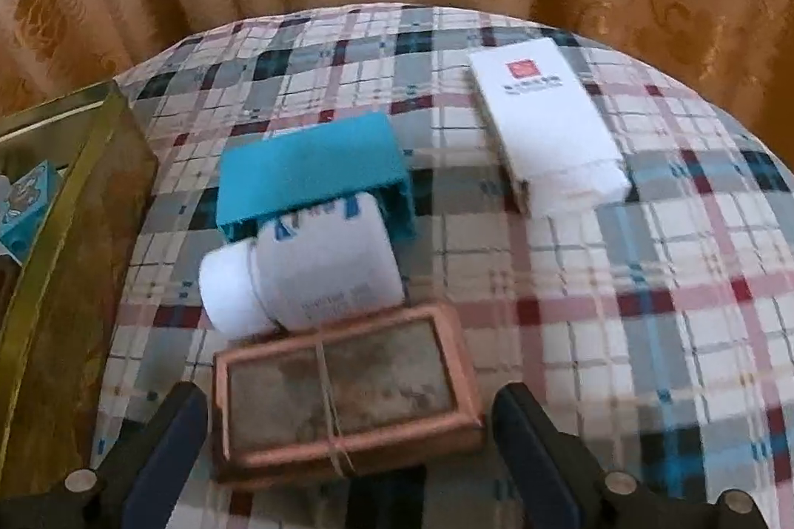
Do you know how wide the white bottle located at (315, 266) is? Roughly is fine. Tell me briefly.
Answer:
Something like 3 centimeters.
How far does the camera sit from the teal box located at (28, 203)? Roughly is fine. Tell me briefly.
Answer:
About 16 centimeters from the camera.
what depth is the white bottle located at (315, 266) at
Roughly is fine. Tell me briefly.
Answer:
Maybe 12 centimeters.
